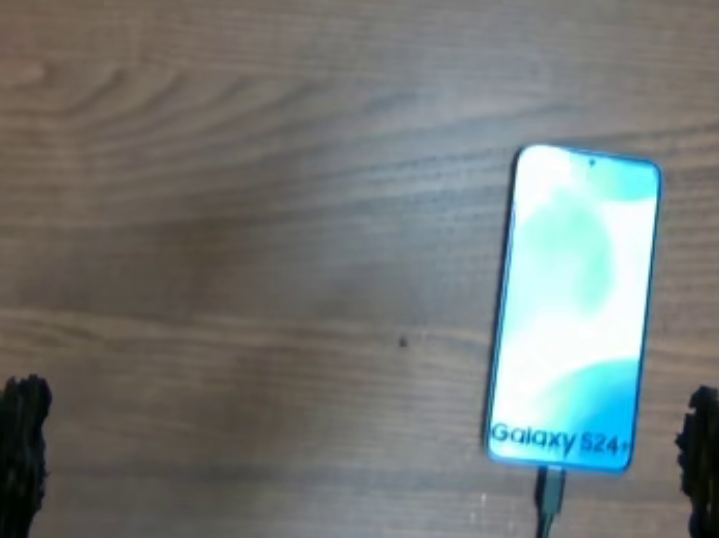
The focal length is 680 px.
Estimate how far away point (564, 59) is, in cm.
35.1
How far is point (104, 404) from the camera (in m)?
0.33
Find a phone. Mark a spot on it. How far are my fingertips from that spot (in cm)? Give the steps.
Where the fingertips would meet: pixel (365, 430), depth ≈ 9.5 cm
Phone: pixel (570, 337), depth ≈ 33.6 cm
Ahead = object depth - fingertip depth = 33.6 - 9.5 = 24.1 cm
Right of the fingertips ≈ 10.0 cm
Down from the fingertips ≈ 3.9 cm
Total distance = √(ahead² + right² + down²) = √(24.1² + 10.0² + 3.9²) = 26.4 cm
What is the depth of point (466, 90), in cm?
34.7
